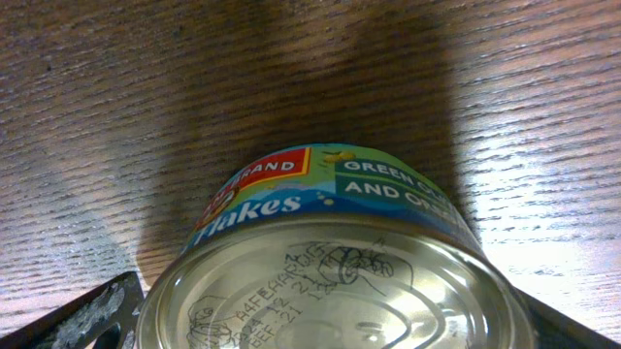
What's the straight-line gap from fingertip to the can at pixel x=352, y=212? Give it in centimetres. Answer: roughly 5.3 cm
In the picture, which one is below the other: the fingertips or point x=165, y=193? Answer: the fingertips
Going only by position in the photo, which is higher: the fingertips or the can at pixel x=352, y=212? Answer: the can at pixel x=352, y=212
